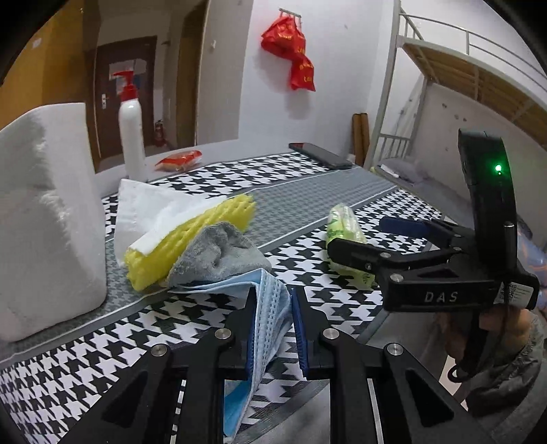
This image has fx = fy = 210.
Question: Distance from camera: which is greater, the light blue face mask seen at <240, 286> or the grey sock seen at <223, 254>?
Answer: grey sock

Question: Distance from camera: which is greater, the spot at <377, 137> or the red packet seen at <178, 161>?
Answer: spot at <377, 137>

Question: Distance from camera: which is greater, the white pump bottle seen at <131, 137> or the dark phone seen at <321, 156>?
Answer: dark phone

Question: Distance from camera: which is greater, the spot at <222, 238> or the houndstooth tablecloth seen at <309, 192>?
Answer: houndstooth tablecloth seen at <309, 192>

Question: Distance from camera: which is greater, the spot at <367, 79> or the spot at <224, 249>?
Answer: spot at <367, 79>

